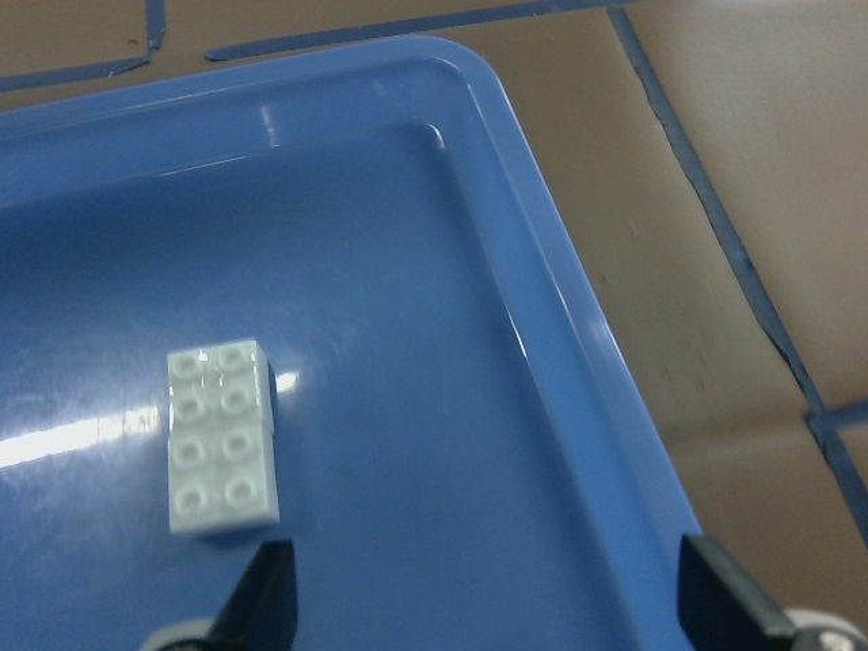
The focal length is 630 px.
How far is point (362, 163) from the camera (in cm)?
28.9
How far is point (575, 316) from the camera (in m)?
0.223
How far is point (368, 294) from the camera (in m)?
0.261
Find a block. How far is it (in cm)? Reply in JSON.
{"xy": [221, 419], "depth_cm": 21.7}
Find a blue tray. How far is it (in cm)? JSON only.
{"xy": [339, 206], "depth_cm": 27.9}
